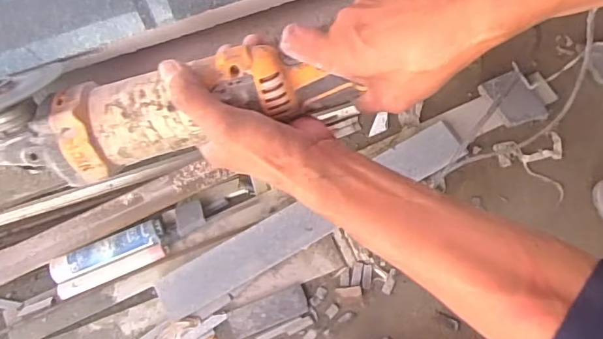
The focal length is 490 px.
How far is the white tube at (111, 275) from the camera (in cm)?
110.5
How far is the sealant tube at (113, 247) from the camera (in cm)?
110.5
